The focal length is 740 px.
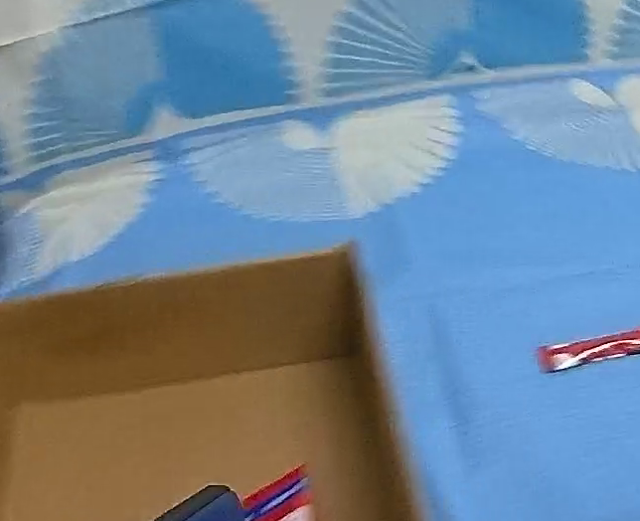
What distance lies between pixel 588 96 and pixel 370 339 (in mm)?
443

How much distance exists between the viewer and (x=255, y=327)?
0.481m

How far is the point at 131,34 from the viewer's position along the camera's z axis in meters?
0.655

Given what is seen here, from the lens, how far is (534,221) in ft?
2.002

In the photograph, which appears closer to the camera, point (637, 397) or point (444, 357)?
point (637, 397)

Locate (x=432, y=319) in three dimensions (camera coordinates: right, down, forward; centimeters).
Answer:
(8.5, 4.5, 55.6)

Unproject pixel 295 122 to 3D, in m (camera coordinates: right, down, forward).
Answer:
(-0.027, -0.135, 0.725)

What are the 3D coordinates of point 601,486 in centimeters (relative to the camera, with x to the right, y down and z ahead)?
(17.8, 14.6, 43.4)

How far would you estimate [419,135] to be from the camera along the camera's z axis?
70.3 cm

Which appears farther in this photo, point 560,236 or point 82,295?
point 560,236

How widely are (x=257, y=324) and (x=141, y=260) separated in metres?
0.212

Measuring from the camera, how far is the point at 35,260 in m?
0.672

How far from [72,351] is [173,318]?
8.0 cm

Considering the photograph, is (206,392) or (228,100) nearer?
(206,392)

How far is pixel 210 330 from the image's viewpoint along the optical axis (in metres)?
0.480

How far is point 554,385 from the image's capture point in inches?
19.48

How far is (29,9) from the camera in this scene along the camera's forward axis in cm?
62.6

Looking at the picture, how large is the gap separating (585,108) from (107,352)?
1.677 ft

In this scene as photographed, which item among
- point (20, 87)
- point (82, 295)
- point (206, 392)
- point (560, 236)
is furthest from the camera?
point (20, 87)

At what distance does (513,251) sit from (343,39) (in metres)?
0.264

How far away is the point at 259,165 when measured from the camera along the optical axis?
2.320 ft

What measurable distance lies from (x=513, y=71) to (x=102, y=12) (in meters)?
0.407

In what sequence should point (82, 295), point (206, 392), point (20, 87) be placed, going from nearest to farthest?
point (82, 295) → point (206, 392) → point (20, 87)
